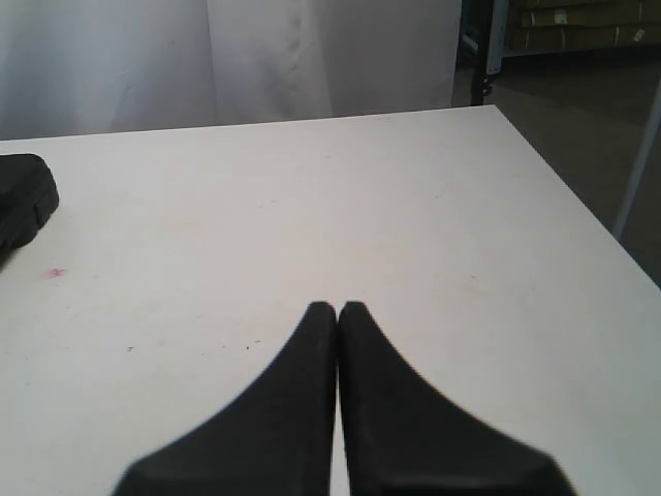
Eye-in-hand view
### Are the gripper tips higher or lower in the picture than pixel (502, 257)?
lower

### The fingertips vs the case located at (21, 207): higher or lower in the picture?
lower

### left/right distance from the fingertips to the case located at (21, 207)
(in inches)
10.6 in to the left

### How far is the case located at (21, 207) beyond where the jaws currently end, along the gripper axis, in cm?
33.5 cm

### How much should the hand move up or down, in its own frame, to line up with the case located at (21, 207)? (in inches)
2.7 in down

